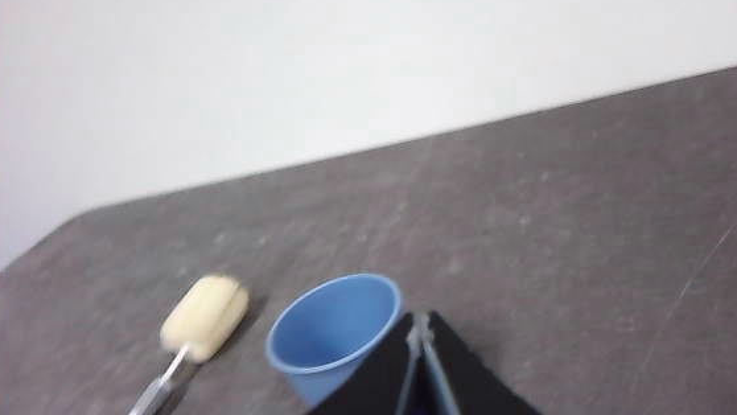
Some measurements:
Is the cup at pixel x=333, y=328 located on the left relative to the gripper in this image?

Yes.

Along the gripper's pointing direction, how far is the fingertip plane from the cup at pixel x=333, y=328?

218 mm.

